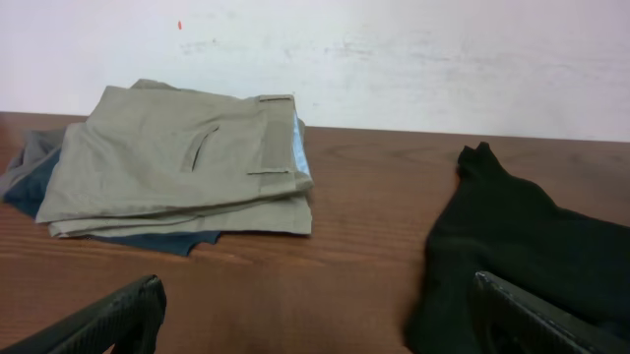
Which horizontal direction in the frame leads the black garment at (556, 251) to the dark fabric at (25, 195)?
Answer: left
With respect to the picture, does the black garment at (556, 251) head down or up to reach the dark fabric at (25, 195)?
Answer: up
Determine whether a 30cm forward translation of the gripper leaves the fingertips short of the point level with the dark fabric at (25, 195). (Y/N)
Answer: N
